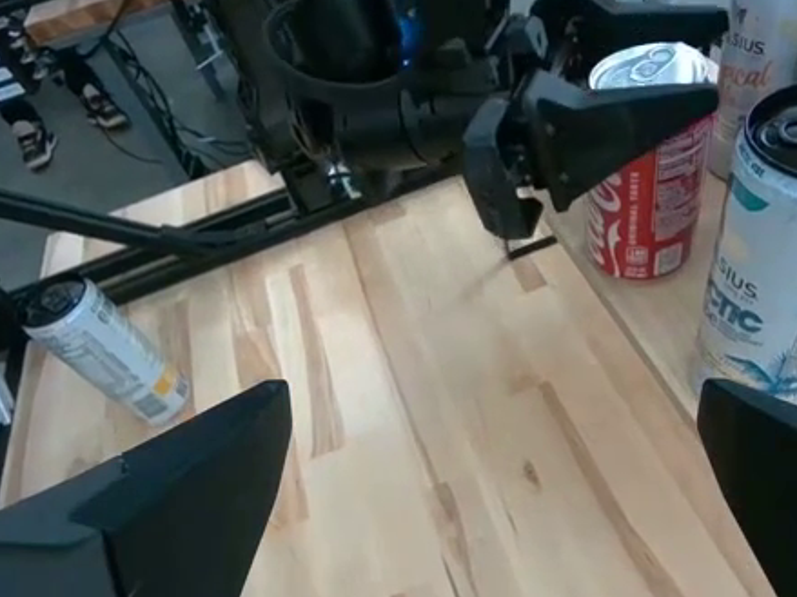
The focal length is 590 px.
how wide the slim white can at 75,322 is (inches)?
2 inches.
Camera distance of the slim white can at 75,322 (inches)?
17 inches.
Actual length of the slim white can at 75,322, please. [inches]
6 inches.
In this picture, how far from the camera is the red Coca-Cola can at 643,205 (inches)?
12 inches.
